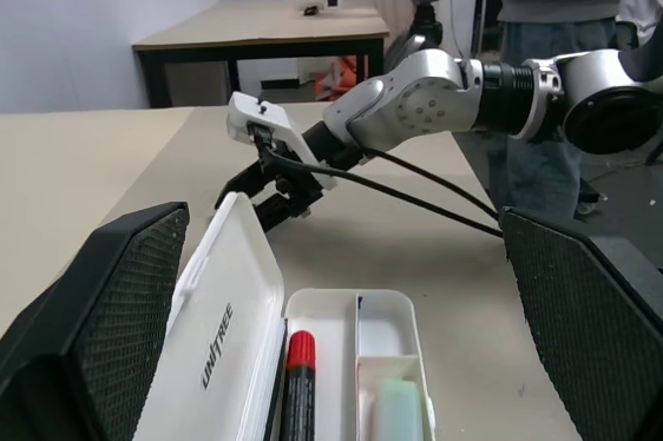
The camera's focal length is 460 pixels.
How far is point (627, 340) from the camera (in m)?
0.06
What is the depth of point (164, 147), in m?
0.62
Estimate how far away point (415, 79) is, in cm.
33.7
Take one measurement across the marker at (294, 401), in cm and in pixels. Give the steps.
Actual size: about 1.7 cm
Opposite edges: (284, 401), (314, 402)
Apparent size = sqrt((314 - 284)^2 + (402 - 401)^2) = 30 px
